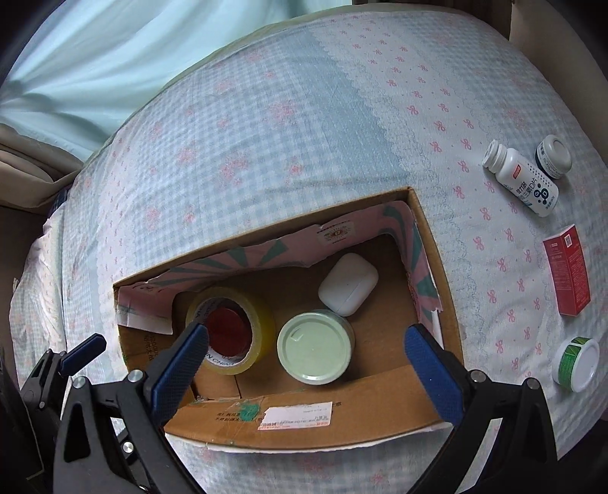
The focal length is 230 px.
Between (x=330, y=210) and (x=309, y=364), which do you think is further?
(x=309, y=364)

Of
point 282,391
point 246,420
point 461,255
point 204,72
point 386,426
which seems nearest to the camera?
point 386,426

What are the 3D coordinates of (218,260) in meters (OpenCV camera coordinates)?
(-0.073, 0.000, 0.191)

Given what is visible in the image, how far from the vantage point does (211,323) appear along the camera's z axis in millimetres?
228

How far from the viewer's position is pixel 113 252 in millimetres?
352

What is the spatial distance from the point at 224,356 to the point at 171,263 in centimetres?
11.2

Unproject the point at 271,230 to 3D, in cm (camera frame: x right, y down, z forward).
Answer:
(-2.3, -2.1, 15.9)

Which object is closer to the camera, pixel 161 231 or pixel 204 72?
pixel 161 231

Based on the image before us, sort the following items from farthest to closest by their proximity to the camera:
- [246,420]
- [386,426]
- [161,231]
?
[161,231], [246,420], [386,426]

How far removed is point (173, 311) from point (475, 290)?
14.67 inches

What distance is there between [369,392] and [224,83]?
512 mm

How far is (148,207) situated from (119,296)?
190mm

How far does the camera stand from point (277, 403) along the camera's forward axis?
20.3 cm

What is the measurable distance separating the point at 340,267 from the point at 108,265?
457mm

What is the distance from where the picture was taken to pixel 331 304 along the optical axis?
0.221 m

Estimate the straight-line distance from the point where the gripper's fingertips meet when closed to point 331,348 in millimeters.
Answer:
80

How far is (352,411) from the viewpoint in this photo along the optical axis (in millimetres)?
160

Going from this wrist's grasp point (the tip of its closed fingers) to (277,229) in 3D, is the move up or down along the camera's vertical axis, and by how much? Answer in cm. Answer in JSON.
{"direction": "up", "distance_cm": 5.8}

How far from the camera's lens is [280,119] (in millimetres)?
277

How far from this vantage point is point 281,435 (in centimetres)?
15.0

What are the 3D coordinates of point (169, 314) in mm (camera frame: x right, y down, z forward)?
(-180, 71, 268)

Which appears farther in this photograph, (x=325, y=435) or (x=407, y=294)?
(x=407, y=294)

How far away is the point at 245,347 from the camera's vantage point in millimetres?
217

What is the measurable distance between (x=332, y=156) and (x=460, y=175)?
153mm

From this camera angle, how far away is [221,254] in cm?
17.9

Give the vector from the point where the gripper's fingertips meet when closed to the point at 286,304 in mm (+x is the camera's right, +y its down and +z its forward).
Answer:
(-20, 10, 117)

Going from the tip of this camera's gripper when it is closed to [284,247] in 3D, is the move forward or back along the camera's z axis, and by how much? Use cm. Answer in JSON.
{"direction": "forward", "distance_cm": 5.1}
